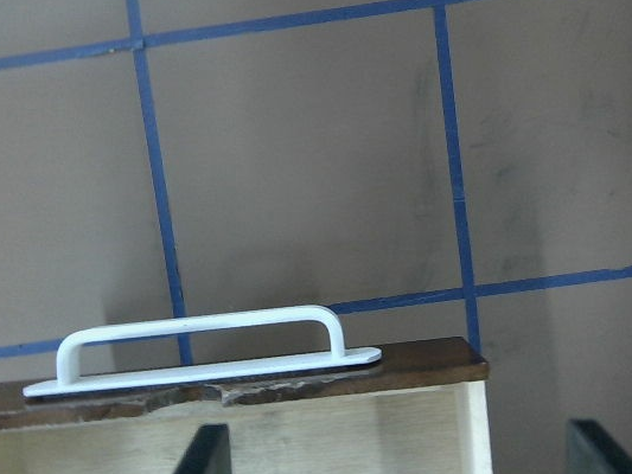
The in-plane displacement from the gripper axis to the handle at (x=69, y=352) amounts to 6.9 inches to the left and 1.0 inches down.
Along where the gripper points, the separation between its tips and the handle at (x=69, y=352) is 6.1 inches.
